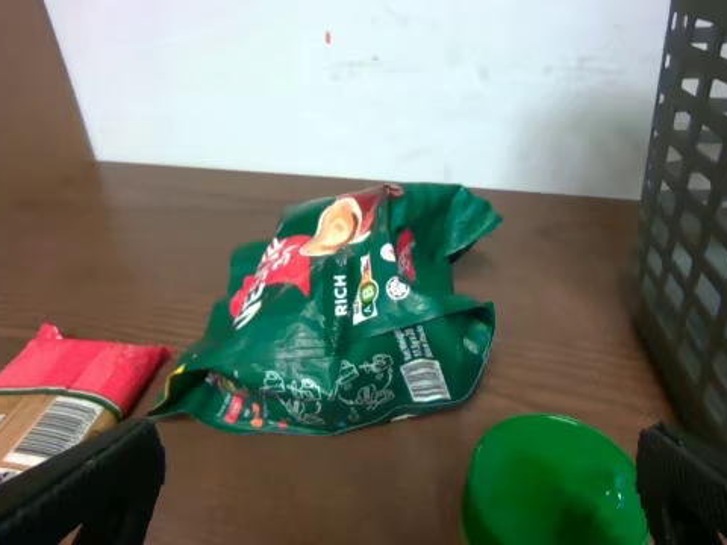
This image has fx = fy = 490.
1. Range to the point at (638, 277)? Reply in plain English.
Roughly 35.9 cm.
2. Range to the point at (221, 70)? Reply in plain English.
Roughly 61.0 cm.
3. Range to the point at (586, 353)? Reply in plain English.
Roughly 35.2 cm.
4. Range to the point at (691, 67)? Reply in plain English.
Roughly 25.2 cm.
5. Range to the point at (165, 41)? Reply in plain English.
Roughly 60.8 cm.
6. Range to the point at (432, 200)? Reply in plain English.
Roughly 35.8 cm.
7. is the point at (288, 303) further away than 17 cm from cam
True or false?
true
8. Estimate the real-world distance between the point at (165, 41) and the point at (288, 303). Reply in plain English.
Roughly 47.6 cm.
